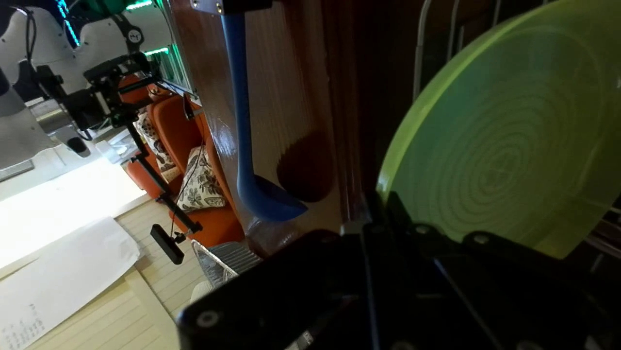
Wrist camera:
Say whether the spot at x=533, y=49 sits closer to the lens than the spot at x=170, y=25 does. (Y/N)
Y

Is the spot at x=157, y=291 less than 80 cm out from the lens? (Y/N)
N

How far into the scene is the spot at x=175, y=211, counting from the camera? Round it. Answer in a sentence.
I'd estimate 125 cm.

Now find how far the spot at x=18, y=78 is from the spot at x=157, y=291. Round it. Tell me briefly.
approx 139 cm

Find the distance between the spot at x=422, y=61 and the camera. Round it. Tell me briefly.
26 cm.

